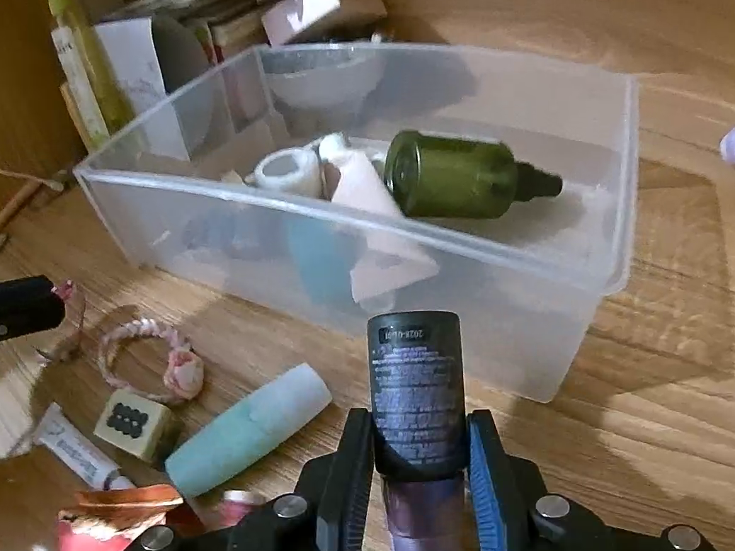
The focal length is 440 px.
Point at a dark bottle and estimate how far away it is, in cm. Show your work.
Position in the image: (437, 177)
Endpoints: (472, 217), (473, 139)
Span in the image = sqrt((473 - 472)^2 + (217 - 139)^2) = 78 px
Actual span ≈ 3.7 cm
Distance from the camera = focal length * actual span / span in the image = 440 * 3.7 / 78 = 20.9 cm
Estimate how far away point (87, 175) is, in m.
0.170
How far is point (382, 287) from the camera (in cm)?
14.3
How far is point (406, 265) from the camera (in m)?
0.127
